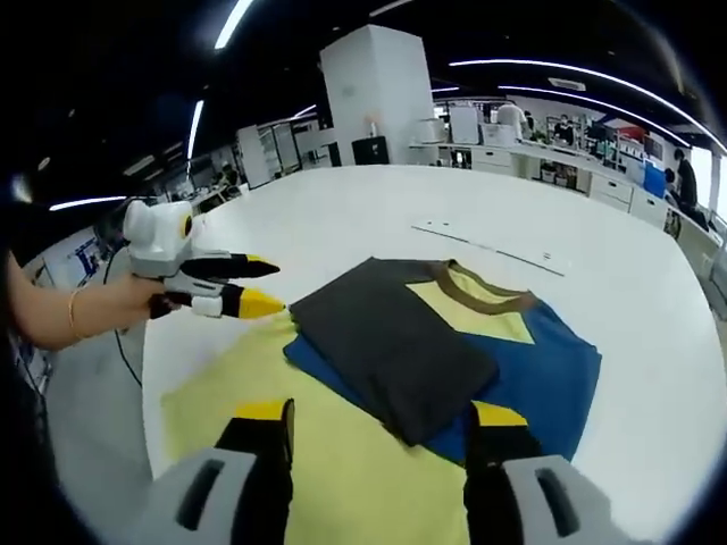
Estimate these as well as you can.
Query: camera to the template sheet at (329, 444) distance pls
Use centimeters. Just the number.
Result: 16.1
Query: Estimate how far from the lens the garment at (444, 341) is. Use centimeters. Just the number.
Result: 22.2
Query: If you measured straight from the garment at (444, 341) to the template sheet at (329, 444) with a ruler, what would you get? Use centimeters. Just the number.
Result: 14.0
Query: Can you tell how far point (461, 277) is from the camera? Use centimeters. Just the number.
Result: 29.5
Query: Tell me how far into the scene point (372, 343) sits, measured from the camera. Use centimeters. Just the number.
Result: 23.4
Query: Give an estimate of the distance between point (372, 343) and point (389, 89). Use centimeters. Just the number.
Result: 287.4
Query: Is the camera more than 90 centimeters away from point (389, 89)? True or false?
Result: true
Query: Is point (287, 117) located more distant from the camera compared to point (390, 344)? True or false?
Result: true
